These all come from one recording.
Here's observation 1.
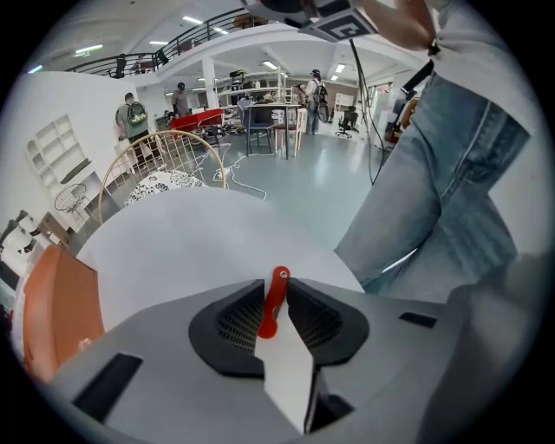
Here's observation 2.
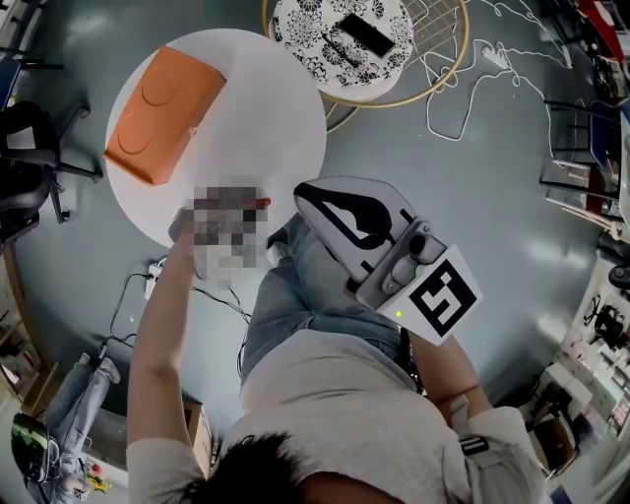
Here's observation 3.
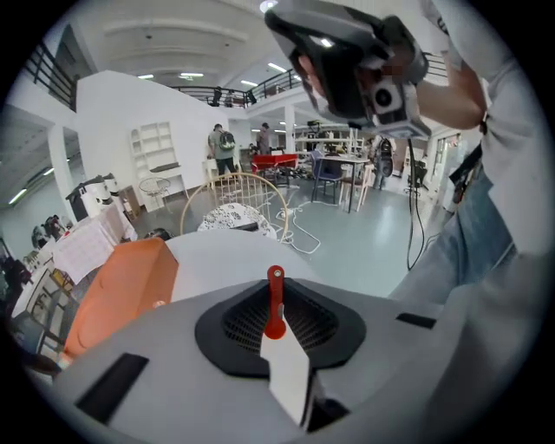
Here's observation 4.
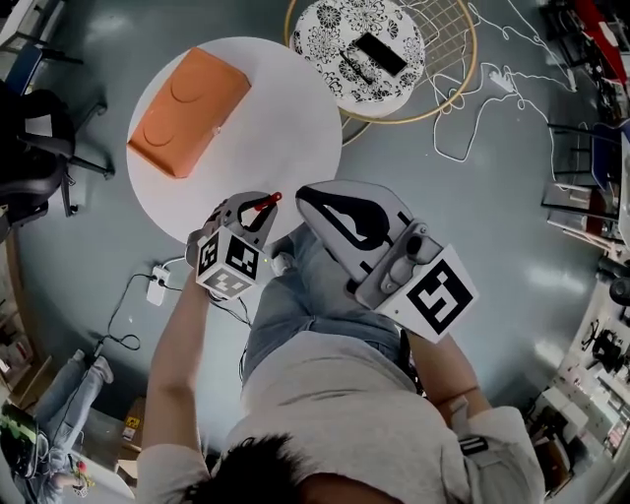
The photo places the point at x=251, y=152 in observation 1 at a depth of 1.97 metres.
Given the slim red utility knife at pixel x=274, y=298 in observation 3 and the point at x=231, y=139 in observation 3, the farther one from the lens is the point at x=231, y=139 in observation 3.
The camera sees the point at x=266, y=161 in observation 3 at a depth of 2.54 metres.
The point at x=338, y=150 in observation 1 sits 2.19 metres from the camera.
